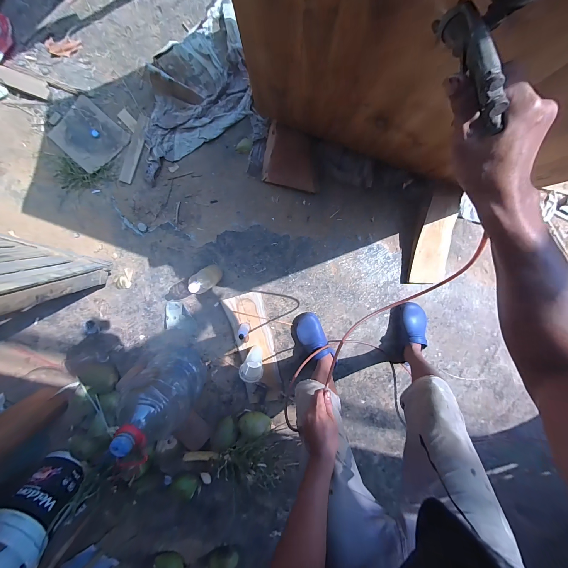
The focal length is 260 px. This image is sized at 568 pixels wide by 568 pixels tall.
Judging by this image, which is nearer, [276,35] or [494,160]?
[494,160]

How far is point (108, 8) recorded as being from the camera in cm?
95.2

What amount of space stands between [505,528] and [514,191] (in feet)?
2.010

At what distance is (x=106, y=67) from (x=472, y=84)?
133.7cm

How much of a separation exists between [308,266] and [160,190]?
0.681 metres

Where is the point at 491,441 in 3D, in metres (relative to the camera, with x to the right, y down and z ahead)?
(0.949, 0.721, 1.173)

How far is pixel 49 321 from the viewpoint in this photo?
3.675 feet

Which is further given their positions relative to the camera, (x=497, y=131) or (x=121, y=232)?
(x=121, y=232)

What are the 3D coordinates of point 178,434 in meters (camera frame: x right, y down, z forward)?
(-0.489, 0.698, 1.190)

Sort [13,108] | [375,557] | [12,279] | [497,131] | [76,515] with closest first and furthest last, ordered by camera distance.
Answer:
1. [497,131]
2. [375,557]
3. [12,279]
4. [13,108]
5. [76,515]

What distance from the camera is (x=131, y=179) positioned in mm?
1043

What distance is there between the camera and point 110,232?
104.4 cm

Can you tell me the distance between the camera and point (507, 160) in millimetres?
255

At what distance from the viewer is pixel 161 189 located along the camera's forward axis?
3.437 feet

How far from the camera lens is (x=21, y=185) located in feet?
3.362

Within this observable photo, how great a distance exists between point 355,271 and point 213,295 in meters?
0.606

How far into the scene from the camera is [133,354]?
46.32 inches

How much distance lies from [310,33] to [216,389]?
4.188 feet

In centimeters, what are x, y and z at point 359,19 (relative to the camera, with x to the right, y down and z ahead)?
(14.2, -49.6, 48.2)

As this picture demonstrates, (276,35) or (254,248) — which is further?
(254,248)

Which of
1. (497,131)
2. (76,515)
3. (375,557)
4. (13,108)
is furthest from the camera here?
(76,515)

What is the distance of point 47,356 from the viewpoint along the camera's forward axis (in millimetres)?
1171

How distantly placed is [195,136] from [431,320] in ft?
4.108
